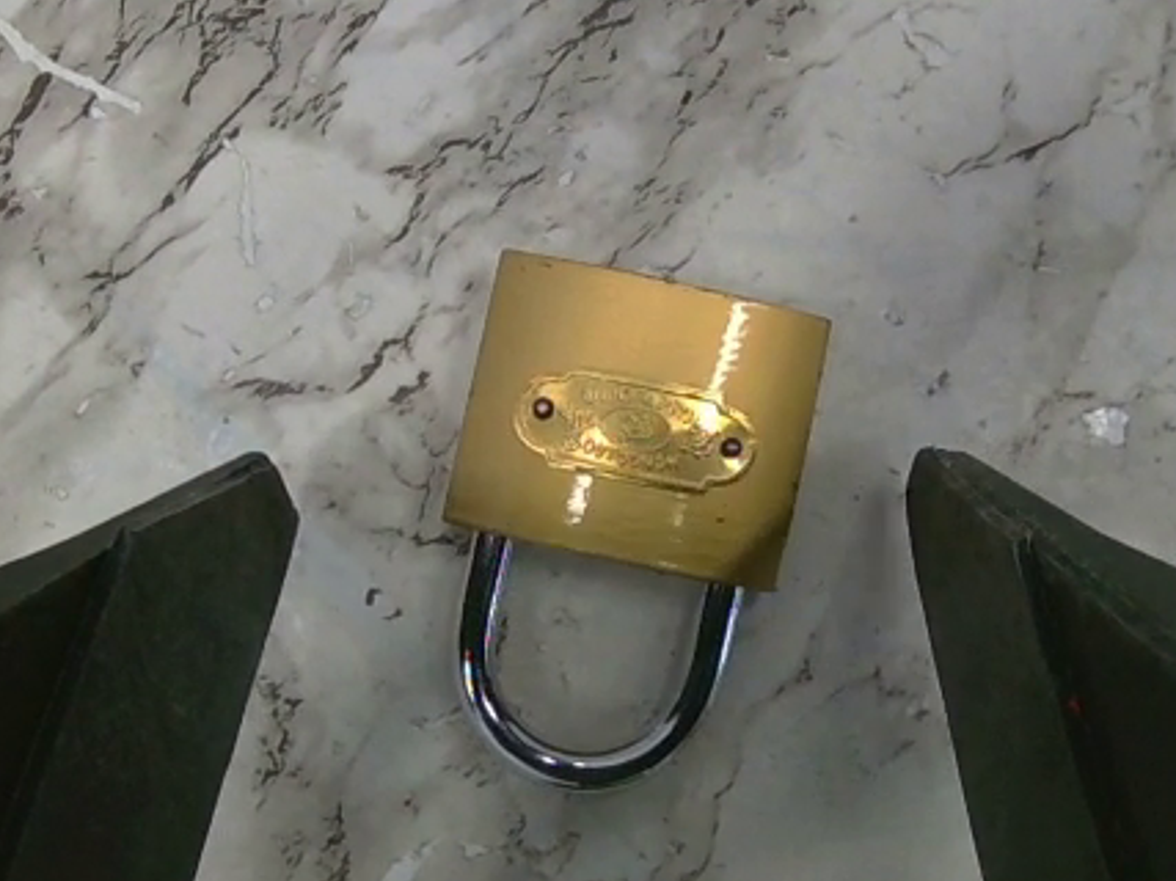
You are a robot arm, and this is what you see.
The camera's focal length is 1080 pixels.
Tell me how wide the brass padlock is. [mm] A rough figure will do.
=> A grasp on the brass padlock requires a jaw opening of about 46 mm.
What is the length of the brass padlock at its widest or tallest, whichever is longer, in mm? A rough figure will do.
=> Judging from the image, the brass padlock is about 72 mm long.
